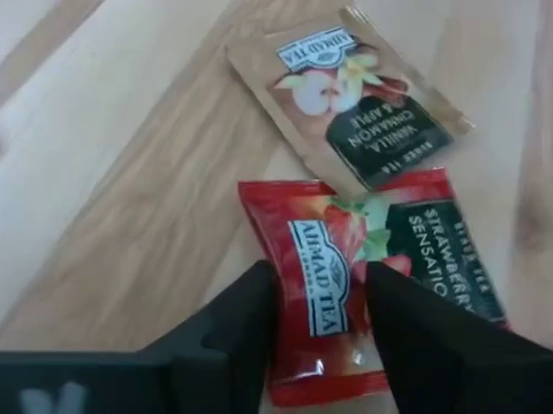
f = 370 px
Input: Depth check: which is nearer the camera, the beige sachet seen at <346, 98> or the red-orange tea sachet seen at <316, 259>?
Output: the red-orange tea sachet
Input: How far from the camera would you say the surface at <333, 60> is?
Output: 148 mm
Input: Order the surface at <487, 347> and the surface at <542, 56> by distance to the camera: which is closest?
Output: the surface at <487, 347>
Input: What's the distance from my viewpoint to the surface at <404, 135>?
Output: 136 mm
